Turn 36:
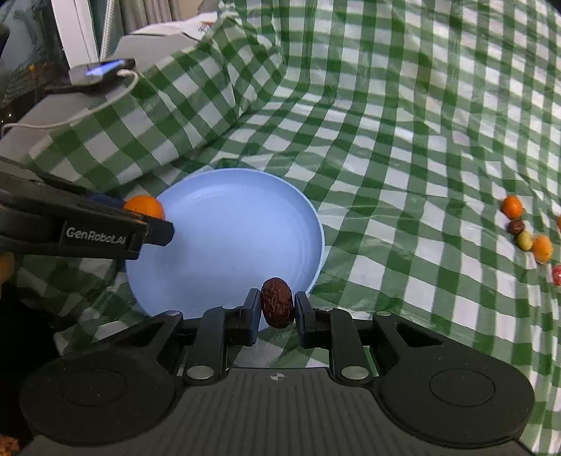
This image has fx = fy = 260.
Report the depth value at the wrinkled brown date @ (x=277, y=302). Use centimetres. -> Roughly 13.2 cm.
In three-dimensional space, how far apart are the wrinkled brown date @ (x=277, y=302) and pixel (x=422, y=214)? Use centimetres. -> Looks like 24.7 cm.
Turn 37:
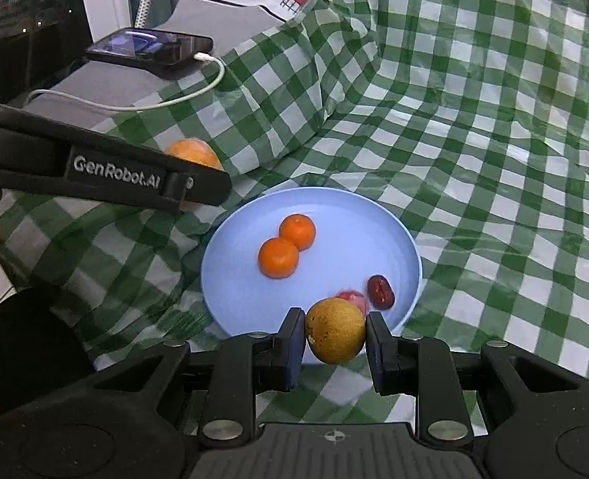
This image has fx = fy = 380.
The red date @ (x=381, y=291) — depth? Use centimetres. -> Around 32.4 cm.
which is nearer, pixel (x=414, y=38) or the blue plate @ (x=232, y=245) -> Looks like the blue plate @ (x=232, y=245).
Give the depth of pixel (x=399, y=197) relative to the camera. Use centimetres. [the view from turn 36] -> It's roughly 30.7 cm from the lens.
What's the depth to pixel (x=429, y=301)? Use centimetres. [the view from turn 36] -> I'd estimate 22.7 cm.
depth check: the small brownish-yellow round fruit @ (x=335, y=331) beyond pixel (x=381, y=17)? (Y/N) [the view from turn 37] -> N.
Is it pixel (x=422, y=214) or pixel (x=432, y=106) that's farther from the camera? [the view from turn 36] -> It's pixel (x=432, y=106).
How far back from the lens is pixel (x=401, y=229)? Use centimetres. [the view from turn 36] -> Approximately 27.8 cm.
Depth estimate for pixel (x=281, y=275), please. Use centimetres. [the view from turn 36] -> 24.5 cm from the camera.
